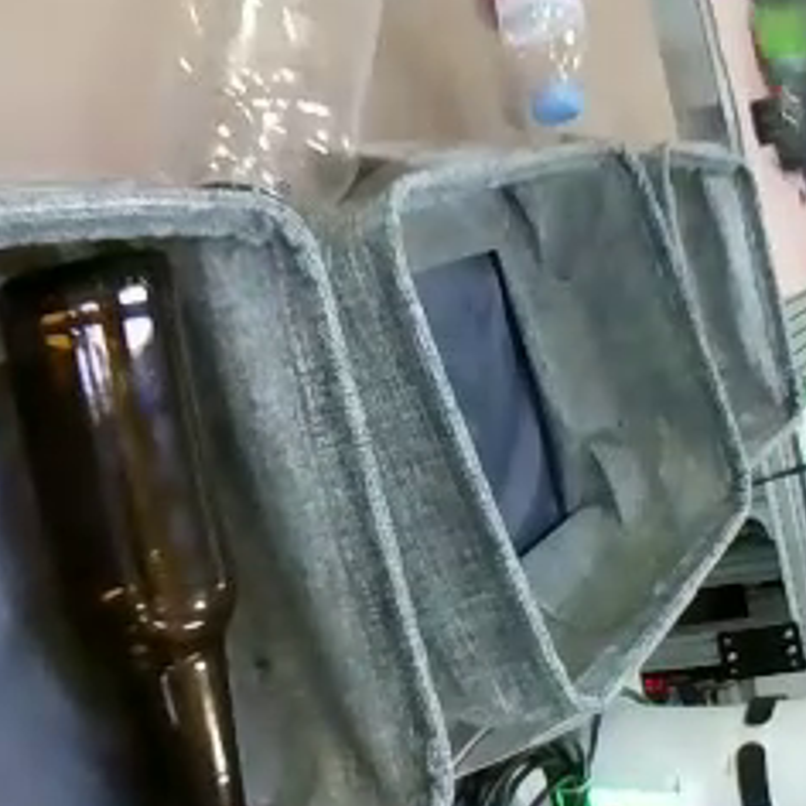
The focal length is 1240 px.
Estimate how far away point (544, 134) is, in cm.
79.1
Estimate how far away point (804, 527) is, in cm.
204.7
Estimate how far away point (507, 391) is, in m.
0.69
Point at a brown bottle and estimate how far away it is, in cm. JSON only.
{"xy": [93, 326], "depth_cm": 34.4}
